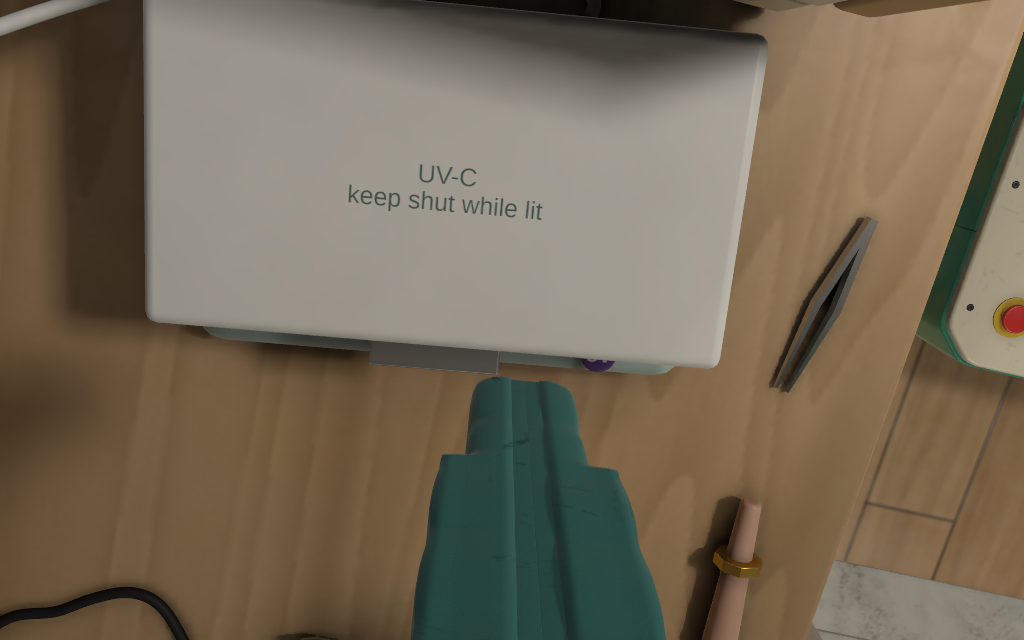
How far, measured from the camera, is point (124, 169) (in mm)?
422

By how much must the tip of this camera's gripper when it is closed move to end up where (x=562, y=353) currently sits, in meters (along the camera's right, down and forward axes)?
(0.018, -0.012, 0.149)

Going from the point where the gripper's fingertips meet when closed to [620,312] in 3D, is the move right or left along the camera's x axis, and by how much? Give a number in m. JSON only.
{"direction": "right", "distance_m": 0.039}

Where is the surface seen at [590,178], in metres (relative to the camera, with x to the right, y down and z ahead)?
(0.028, -0.051, 0.338)

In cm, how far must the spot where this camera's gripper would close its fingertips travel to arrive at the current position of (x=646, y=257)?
15.5

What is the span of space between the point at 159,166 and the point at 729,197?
0.206 m

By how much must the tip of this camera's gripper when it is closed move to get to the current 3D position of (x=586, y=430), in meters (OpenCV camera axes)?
(0.035, 0.030, 0.251)

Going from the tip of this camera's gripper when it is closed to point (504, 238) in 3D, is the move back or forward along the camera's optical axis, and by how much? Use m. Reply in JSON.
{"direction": "forward", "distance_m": 0.136}

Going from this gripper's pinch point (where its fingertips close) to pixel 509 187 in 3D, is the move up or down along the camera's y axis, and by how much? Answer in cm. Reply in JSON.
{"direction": "up", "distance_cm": 7.3}

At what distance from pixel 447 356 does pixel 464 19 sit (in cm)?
12.4

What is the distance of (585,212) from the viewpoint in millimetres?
341

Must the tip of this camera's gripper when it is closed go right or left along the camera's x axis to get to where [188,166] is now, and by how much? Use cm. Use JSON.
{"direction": "left", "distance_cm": 11.7}

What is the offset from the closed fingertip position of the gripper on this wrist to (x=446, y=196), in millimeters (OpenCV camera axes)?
(-25, -69, 132)

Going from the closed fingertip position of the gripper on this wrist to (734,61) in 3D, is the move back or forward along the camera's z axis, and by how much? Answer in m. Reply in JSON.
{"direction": "forward", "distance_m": 0.121}

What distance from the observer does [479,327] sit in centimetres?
35.1

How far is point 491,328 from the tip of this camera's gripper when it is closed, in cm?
14.7

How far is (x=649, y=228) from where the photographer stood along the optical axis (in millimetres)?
343

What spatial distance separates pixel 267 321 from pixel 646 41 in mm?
171

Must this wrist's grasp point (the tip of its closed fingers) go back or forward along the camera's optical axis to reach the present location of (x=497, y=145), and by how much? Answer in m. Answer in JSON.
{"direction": "forward", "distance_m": 0.127}

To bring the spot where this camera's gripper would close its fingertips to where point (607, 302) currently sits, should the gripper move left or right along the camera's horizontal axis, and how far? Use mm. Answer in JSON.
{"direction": "right", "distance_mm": 34}
